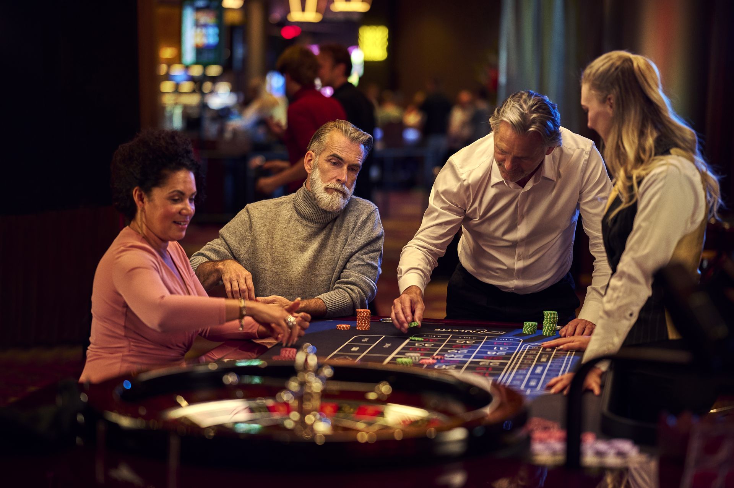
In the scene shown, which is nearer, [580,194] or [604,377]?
[604,377]

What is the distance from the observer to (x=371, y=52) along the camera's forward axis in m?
20.1

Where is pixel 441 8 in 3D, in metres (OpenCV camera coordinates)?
(1.74, -5.52, 19.12)

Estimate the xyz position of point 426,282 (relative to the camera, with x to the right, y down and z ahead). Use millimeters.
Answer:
(205, 135, 2814)

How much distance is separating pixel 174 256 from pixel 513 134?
114 cm

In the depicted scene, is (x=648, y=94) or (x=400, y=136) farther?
(x=400, y=136)

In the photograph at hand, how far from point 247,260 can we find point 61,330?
961 millimetres

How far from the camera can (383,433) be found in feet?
3.98

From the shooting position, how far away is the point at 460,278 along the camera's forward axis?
124 inches

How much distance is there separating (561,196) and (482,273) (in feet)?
1.37

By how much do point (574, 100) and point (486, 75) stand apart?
284 inches

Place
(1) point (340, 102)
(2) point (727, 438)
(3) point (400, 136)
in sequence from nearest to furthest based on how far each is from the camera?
(2) point (727, 438), (1) point (340, 102), (3) point (400, 136)

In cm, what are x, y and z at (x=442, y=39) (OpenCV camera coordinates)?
(177, -483, 1923)

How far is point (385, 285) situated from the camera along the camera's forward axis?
7.03 metres

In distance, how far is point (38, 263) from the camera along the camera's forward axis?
10.2 ft

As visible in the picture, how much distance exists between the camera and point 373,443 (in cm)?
117

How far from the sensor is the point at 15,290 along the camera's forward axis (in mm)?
3006

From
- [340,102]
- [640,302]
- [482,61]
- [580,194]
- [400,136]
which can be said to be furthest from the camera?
[482,61]

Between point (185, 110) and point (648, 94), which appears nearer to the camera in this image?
point (648, 94)

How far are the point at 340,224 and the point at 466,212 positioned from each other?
0.46 m

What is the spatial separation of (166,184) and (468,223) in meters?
1.29

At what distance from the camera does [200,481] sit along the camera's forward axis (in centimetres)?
121

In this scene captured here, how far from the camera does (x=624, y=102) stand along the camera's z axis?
203 centimetres
